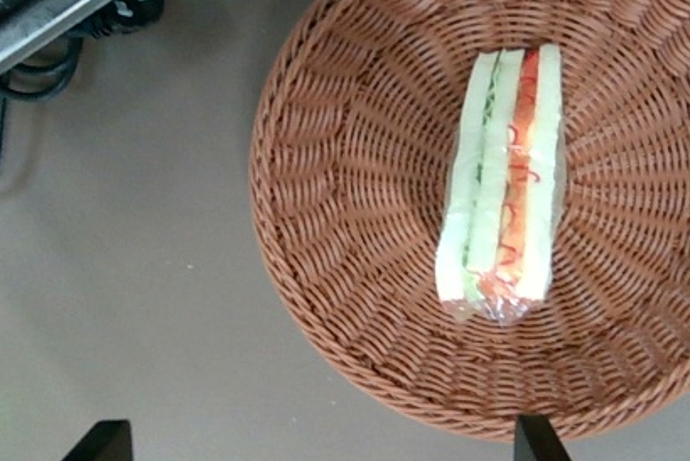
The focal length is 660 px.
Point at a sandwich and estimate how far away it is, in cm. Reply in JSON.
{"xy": [503, 184], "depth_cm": 31.2}
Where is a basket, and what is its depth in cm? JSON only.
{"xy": [677, 85], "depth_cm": 36.4}
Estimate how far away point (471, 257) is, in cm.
29.8
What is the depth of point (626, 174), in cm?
37.5
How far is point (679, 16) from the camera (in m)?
0.327
